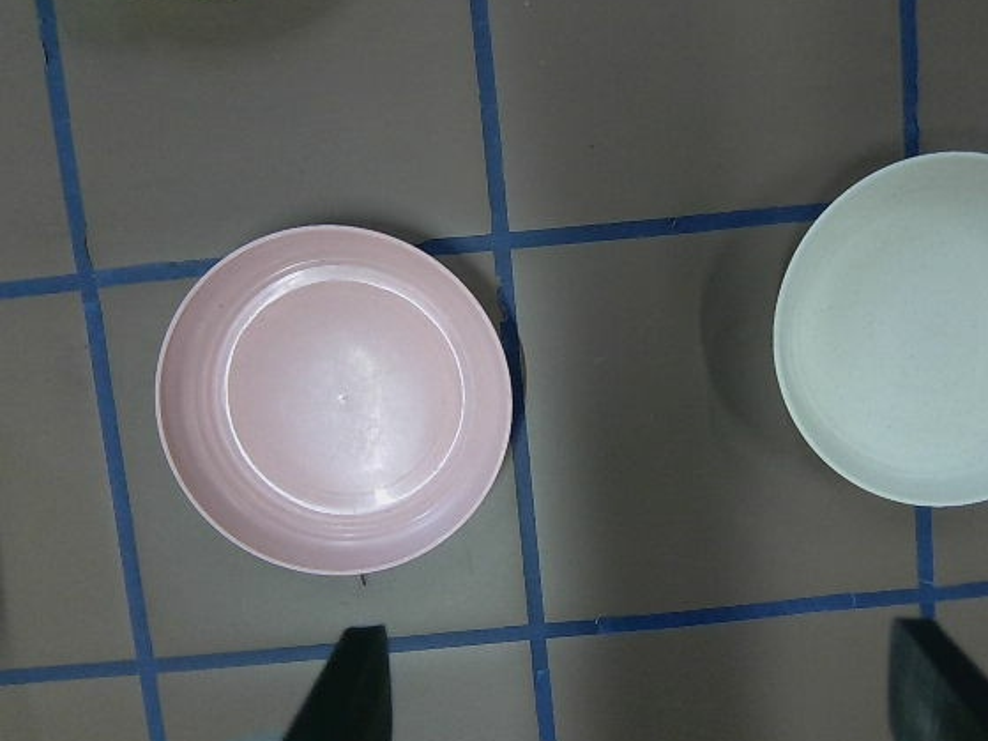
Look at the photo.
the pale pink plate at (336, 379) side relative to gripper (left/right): left
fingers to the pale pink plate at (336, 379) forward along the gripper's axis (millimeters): 330
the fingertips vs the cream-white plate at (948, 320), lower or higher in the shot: lower
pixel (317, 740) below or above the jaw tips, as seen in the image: below
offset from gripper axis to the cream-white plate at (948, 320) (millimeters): 211 right / 38 up
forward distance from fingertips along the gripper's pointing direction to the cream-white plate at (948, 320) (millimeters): 328
